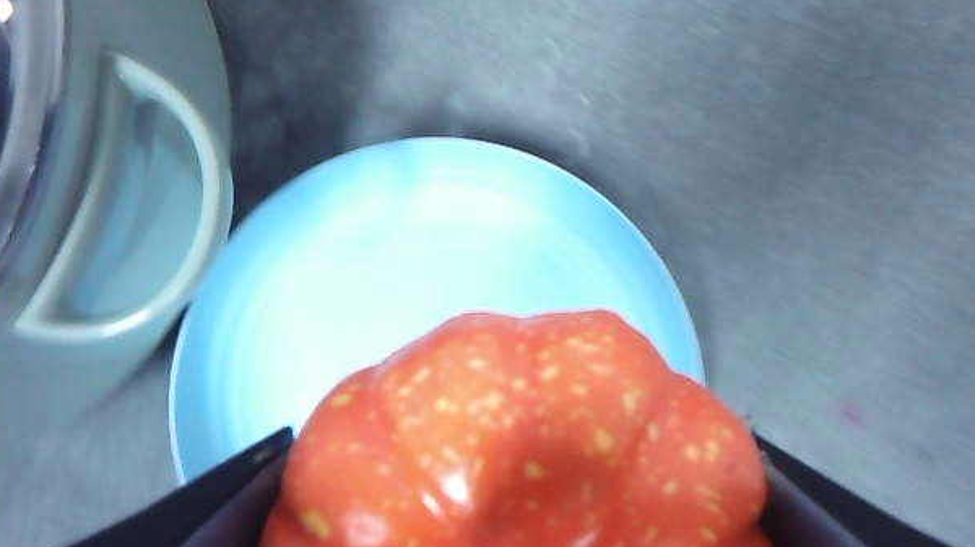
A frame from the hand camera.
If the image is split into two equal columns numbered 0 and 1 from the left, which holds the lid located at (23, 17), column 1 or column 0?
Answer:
column 0
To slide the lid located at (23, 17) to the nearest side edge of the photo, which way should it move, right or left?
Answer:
left
